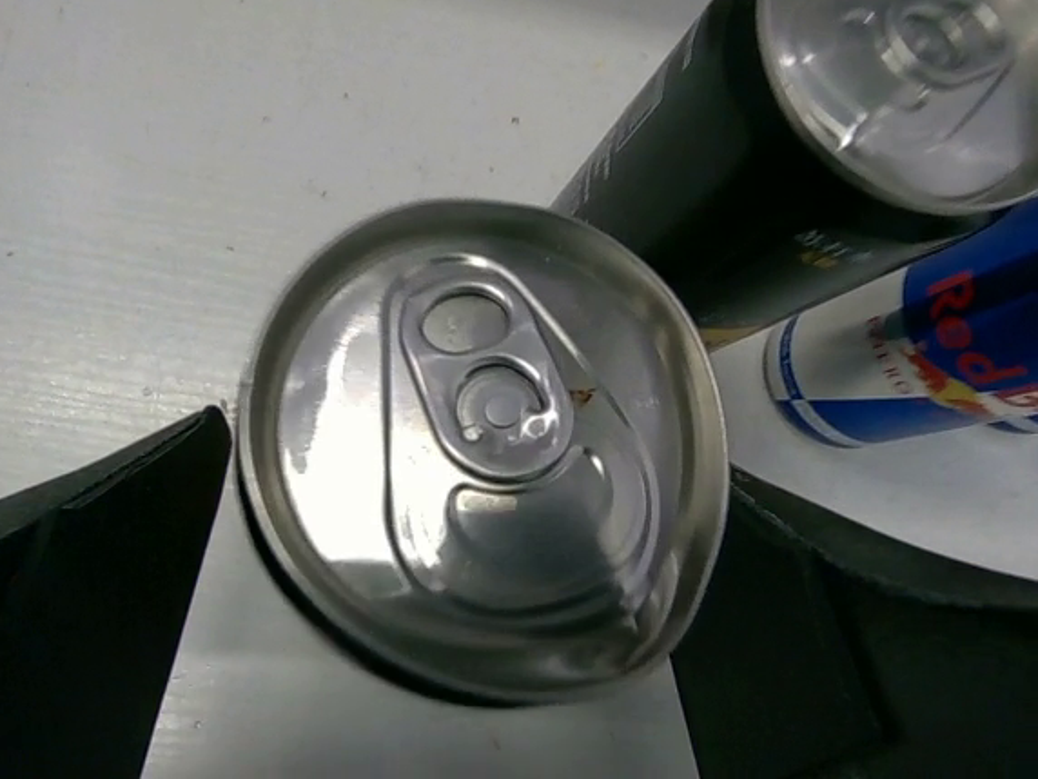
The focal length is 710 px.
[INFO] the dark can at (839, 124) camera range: 0.098 meters
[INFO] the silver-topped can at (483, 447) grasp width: 0.055 meters
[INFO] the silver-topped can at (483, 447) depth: 0.075 meters
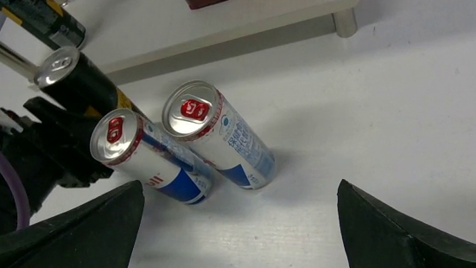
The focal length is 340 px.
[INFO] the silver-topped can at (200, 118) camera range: 0.258 meters
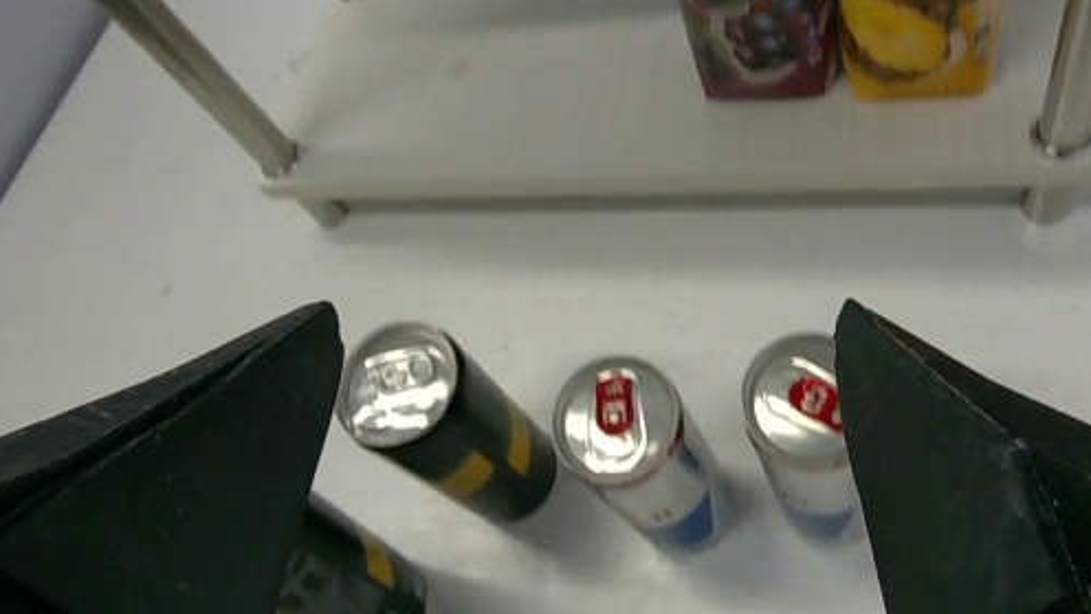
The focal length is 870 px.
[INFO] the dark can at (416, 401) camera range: 0.349 meters
